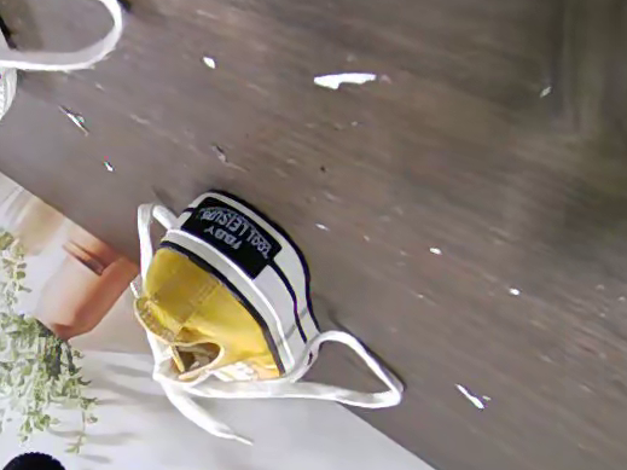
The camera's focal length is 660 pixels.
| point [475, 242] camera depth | 201 mm |
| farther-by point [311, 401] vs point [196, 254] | 256 mm |
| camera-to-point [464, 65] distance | 143 mm |
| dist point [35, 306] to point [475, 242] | 531 mm |
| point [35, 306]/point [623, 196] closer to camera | Point [623, 196] |
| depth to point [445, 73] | 148 mm |
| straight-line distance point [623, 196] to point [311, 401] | 420 mm |
